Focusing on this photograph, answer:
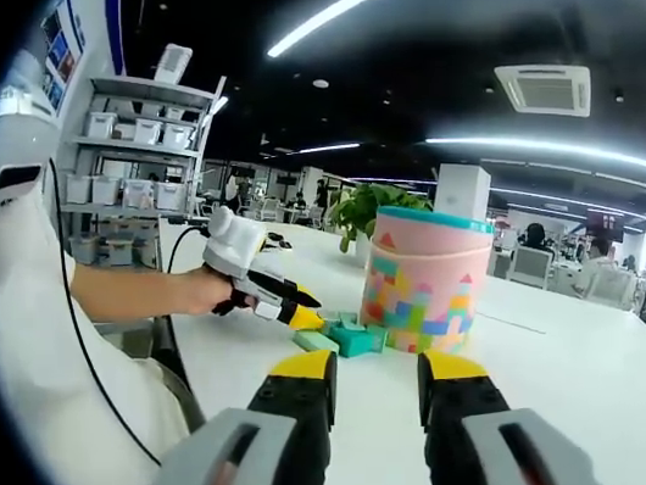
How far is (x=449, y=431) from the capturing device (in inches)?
2.08

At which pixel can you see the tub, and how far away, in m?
[425,282], 0.318 m

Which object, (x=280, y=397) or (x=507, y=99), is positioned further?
(x=507, y=99)

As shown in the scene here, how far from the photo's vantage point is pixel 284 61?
268.2cm

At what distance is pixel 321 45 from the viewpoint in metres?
2.26

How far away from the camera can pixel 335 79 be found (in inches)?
117.11

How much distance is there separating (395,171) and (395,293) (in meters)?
5.42

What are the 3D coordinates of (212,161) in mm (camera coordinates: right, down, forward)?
(-2580, -1798, 5271)

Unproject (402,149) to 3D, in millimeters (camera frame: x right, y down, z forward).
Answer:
(1634, -1977, 4948)

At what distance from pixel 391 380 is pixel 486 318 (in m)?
0.36

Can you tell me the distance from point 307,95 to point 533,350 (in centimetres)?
418.2

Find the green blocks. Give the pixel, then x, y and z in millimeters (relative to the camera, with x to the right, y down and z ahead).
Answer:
[354,336], at (37, 122, 313)

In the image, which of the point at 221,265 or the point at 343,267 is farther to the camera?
the point at 343,267

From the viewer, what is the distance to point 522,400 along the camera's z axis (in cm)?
19.3

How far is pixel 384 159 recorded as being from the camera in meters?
5.24

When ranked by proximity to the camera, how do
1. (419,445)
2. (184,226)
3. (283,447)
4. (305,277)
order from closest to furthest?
1. (283,447)
2. (419,445)
3. (305,277)
4. (184,226)

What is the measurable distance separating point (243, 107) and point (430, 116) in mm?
3429

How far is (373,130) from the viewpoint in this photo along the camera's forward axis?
4458mm

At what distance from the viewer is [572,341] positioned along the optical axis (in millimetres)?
313
